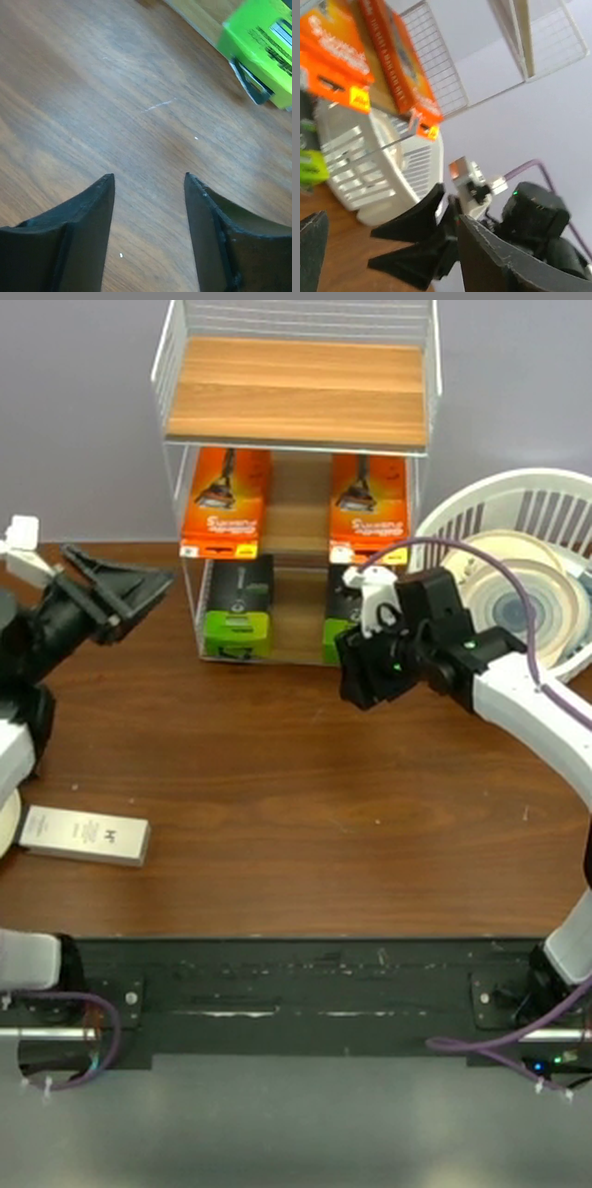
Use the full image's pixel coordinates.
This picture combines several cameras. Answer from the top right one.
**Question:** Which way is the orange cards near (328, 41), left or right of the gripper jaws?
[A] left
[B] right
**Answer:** [A]

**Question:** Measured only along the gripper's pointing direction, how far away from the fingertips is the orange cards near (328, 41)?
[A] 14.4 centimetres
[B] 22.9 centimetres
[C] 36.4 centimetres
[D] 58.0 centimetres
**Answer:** [A]

